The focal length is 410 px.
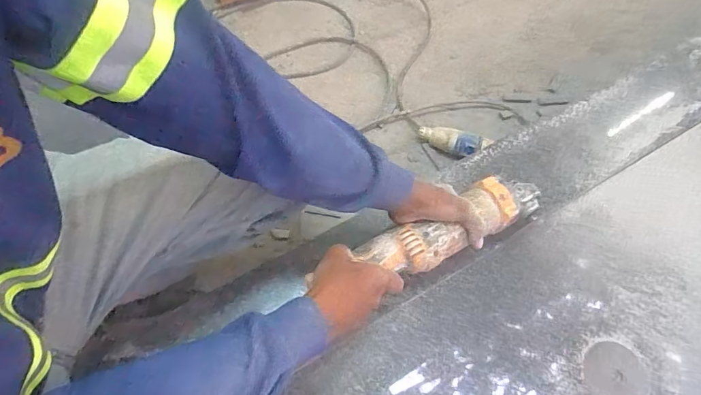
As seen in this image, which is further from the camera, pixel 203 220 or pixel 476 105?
pixel 476 105

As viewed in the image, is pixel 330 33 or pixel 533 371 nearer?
pixel 533 371

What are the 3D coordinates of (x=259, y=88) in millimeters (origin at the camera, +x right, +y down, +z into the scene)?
(-75, -90, 342)

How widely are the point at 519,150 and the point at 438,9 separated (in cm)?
54.3

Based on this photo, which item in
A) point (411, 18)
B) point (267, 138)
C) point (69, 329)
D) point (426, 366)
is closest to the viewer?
point (267, 138)

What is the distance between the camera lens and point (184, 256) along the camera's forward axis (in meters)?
0.52

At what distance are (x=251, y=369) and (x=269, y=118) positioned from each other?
20.9 cm

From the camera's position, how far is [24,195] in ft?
0.86

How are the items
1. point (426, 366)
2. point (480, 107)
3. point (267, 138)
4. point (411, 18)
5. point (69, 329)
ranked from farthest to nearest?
1. point (411, 18)
2. point (480, 107)
3. point (426, 366)
4. point (69, 329)
5. point (267, 138)

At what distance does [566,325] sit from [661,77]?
52.8cm

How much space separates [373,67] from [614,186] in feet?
1.77

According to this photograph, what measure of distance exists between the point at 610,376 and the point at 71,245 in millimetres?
659

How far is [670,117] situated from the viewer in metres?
0.73

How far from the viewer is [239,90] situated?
32.8 centimetres

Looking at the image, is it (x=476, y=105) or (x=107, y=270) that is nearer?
(x=107, y=270)

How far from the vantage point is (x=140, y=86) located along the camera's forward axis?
261 mm

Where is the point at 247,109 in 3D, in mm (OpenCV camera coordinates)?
(-85, -72, 340)

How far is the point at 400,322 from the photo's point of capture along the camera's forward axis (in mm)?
557

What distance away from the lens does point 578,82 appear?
951 mm

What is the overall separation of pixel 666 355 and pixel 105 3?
0.72 metres

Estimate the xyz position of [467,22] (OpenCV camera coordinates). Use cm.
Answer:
(29.7, -44.5, 104.7)

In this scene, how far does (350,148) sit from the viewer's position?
420mm

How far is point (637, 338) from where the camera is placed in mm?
557
